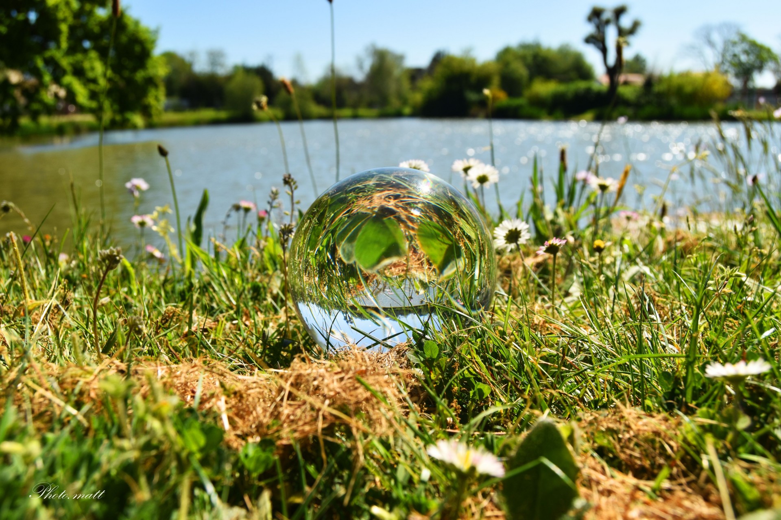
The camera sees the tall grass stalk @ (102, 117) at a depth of 33 centimetres.
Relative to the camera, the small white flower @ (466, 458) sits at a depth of 19 centimetres.
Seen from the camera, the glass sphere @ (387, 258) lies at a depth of 27 centimetres.
